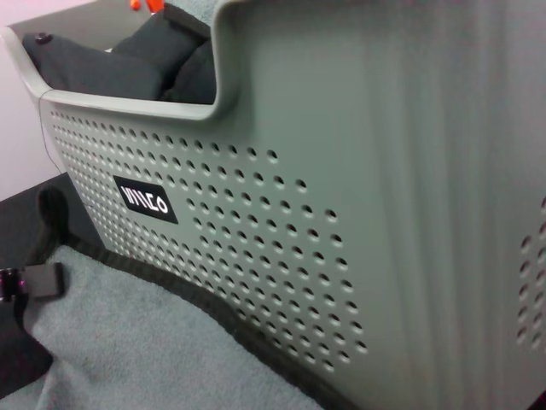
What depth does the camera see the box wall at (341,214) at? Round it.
17 cm.
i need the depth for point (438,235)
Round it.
15 cm.
